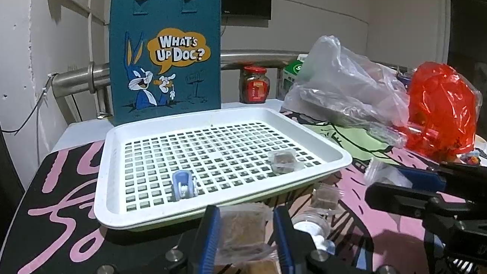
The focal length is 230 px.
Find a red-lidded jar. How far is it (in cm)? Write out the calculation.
Position in the image: (254, 84)
Edge pixels: (239, 84), (269, 84)
Size in the image = 269 - 239 = 30 px
True size ~ 8.6 cm
Depth = focal length * true size / size in the image = 230 * 8.6 / 30 = 65.9 cm
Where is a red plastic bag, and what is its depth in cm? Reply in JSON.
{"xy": [440, 131], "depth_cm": 35.0}
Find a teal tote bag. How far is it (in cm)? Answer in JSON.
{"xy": [165, 39], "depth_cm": 44.9}
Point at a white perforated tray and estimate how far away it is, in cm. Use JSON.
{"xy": [225, 146], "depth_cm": 36.3}
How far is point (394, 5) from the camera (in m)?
1.762
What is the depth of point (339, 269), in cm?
6.9
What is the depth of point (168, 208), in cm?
19.2
